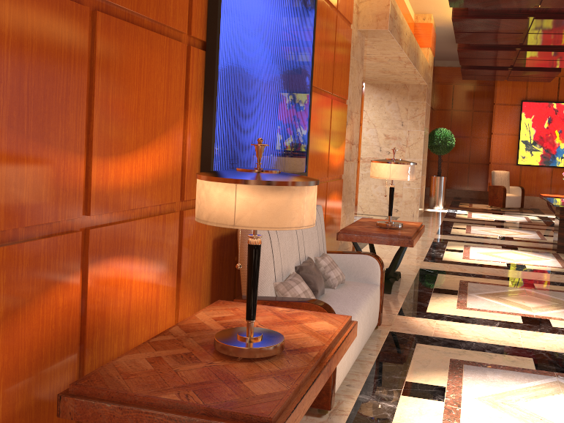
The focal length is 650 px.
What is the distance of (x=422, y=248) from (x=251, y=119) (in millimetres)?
5862

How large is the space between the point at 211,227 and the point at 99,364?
1.14 m

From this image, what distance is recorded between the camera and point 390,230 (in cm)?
630

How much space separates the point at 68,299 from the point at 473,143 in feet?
60.8

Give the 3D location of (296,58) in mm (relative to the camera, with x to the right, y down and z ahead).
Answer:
(107, -1118, 4687)

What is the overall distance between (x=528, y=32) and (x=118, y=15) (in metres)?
8.59

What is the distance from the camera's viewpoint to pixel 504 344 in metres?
4.78

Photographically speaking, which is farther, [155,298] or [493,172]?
[493,172]

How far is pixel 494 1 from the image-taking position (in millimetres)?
7817

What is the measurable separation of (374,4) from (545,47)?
550 centimetres

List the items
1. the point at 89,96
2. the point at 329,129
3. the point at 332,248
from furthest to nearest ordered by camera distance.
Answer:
the point at 332,248, the point at 329,129, the point at 89,96

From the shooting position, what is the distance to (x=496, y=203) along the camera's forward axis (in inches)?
648

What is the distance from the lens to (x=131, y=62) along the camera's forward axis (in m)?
2.61

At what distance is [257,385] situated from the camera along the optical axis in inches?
84.8

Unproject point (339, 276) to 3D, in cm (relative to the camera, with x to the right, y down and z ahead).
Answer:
(40, 45, 456)

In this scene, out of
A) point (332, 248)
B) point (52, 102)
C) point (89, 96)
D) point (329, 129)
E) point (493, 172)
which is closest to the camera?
point (52, 102)

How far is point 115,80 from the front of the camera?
2.52 meters

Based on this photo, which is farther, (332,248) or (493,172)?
(493,172)

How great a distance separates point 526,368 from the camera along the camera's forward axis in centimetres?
427

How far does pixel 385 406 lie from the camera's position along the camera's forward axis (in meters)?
3.55

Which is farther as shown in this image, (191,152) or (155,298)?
(191,152)

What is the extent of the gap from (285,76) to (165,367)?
105 inches

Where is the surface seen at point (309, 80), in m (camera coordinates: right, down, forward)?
(0.22, -1.03, 5.09)
